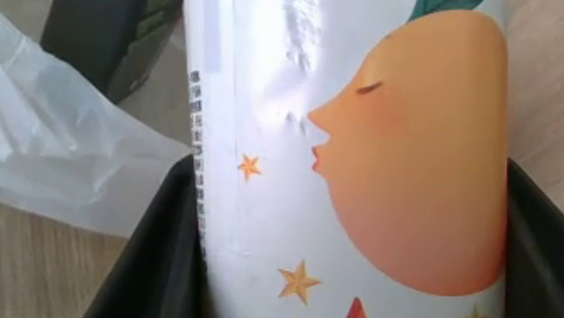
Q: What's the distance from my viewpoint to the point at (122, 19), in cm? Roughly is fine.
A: From the viewpoint of this photo, the point at (122, 19) is 24 centimetres away.
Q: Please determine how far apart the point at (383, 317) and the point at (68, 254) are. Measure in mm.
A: Measured point to point, the point at (383, 317) and the point at (68, 254) are 160 millimetres apart.
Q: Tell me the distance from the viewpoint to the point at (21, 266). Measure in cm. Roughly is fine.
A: Along the camera's viewing axis, the point at (21, 266) is 20 centimetres out.
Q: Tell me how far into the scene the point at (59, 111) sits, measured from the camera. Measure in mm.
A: Looking through the camera, the point at (59, 111) is about 186 millimetres away.
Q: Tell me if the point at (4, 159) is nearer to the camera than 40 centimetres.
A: yep
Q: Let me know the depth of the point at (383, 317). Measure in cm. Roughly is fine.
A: The z-distance from the camera to the point at (383, 317) is 9 centimetres.
